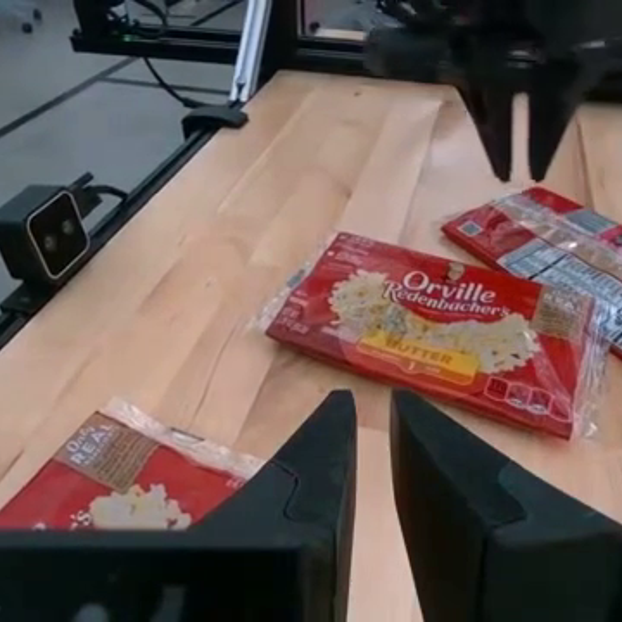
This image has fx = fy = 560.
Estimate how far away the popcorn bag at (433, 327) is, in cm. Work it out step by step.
Actual span ≈ 18.0 cm
Endpoints: (288, 287), (599, 373)
Apparent span = √((599 - 288)² + (373 - 287)²) = 323 px
Depth = focal length · actual span / apparent span = 560 · 18.0 / 323 = 31.2 cm
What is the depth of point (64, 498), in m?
0.232
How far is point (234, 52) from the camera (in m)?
0.661
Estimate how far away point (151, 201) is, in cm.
43.1
